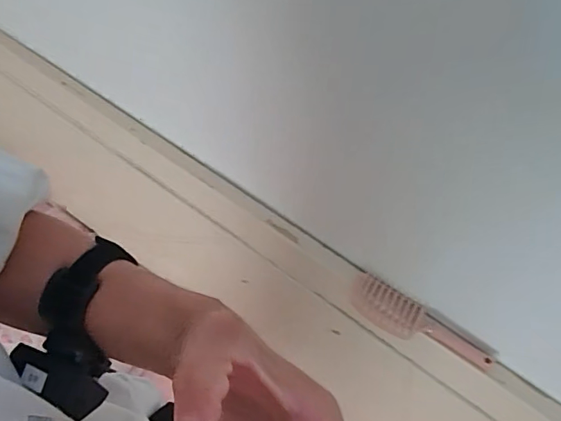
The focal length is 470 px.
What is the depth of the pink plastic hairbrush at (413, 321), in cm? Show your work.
Edges: (352, 286), (488, 369)
Real size across the line of sight: about 27.1 cm
Size in pixels = sqrt((488 - 352)^2 + (369 - 286)^2) = 159 px
Distance = focal length * real size / size in pixels = 470 * 27.1 / 159 = 80.1 cm
